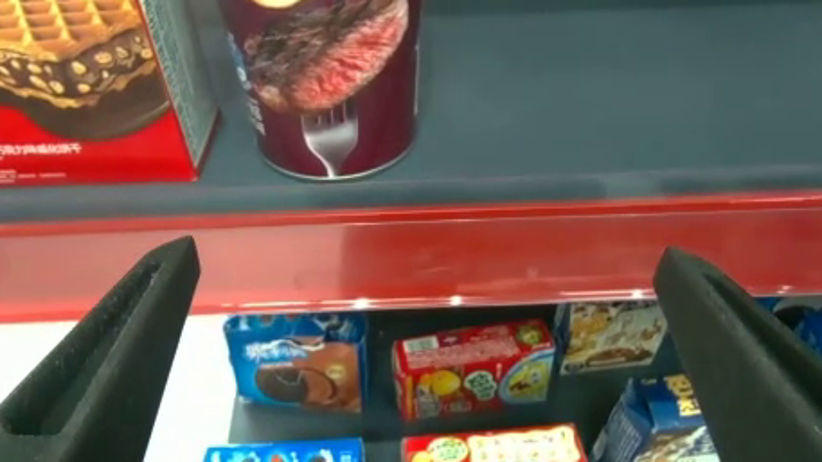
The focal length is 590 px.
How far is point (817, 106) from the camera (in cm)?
24.7
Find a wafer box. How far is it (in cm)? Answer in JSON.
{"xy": [38, 62], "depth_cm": 18.7}
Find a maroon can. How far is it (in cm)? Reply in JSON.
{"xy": [321, 18], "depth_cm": 17.8}
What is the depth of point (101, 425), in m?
0.083
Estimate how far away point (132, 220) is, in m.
0.216
